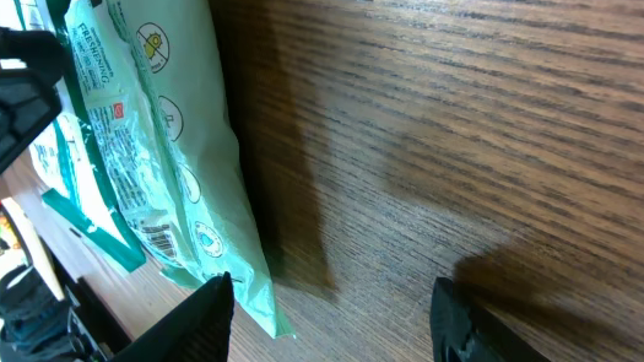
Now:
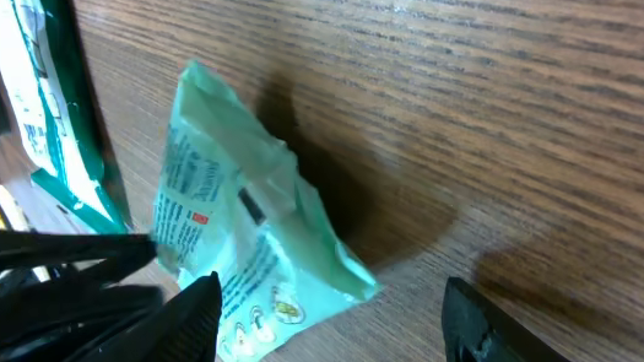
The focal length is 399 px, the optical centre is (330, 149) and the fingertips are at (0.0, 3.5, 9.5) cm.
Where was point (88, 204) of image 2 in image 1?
[102, 228]
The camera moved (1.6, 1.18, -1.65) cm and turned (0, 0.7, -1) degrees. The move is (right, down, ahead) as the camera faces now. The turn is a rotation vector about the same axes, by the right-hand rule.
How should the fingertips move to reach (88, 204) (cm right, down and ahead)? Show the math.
Match in image 1: (102, 228)
Lens distortion: small
Without the rotation = (102, 228) rotated by (0, -0.7, 1) degrees = (94, 225)
Shift in y = 225 - 204 = 21 px
Pixels from centre = 225 - 149 = 76 px
Depth = (focal length · move down - pixels from centre · move ahead) / shift = (399 · 1.18 - 76 · (-1.65)) / 21 = (470.82 - (-125.4)) / 21 = 596.22 / 21 = 28.4 cm
Right of the camera ≈ -17.4 cm
Down from the camera ≈ 3.9 cm
From the fingertips = (right, down, depth) - fingertips = (-17.4, 3.9, 28.4) - (0.0, 3.5, 9.5) = (-17.4, 0.4, 18.9) cm
Between the fingers? no
